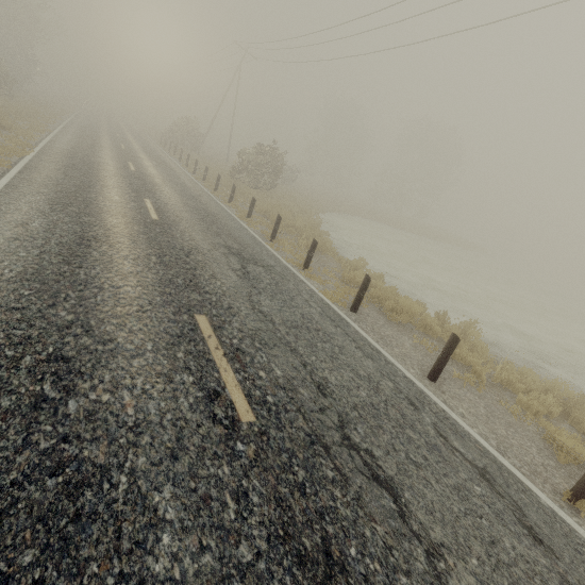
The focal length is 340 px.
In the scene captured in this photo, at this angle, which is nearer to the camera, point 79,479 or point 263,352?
point 79,479

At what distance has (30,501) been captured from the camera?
2.42 m

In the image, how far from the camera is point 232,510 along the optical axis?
288 cm

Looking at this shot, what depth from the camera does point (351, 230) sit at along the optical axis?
25562 mm

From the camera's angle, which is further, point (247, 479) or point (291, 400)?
point (291, 400)

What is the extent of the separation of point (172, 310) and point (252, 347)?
4.64 feet

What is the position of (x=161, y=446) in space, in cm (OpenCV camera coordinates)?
(-122, 141, 316)

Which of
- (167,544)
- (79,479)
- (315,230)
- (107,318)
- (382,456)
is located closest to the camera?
(167,544)

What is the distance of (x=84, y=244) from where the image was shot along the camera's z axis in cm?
643

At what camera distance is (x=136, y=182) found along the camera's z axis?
42.1 ft

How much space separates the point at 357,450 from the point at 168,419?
215 centimetres

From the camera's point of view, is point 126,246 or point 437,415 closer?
point 437,415

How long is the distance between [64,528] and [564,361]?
15.2m

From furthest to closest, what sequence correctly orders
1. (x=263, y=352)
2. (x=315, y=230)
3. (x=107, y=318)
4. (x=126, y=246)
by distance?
(x=315, y=230), (x=126, y=246), (x=263, y=352), (x=107, y=318)

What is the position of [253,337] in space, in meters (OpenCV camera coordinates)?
(-0.63, 0.70, 5.45)

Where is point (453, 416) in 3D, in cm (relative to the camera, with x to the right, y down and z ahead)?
(255, 196, 569)

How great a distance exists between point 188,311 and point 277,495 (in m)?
3.18

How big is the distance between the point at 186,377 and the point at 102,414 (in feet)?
3.36

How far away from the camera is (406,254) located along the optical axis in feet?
78.6

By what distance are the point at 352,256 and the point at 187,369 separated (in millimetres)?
13167

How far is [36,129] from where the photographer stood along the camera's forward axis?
1700 centimetres

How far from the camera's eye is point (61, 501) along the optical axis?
249cm
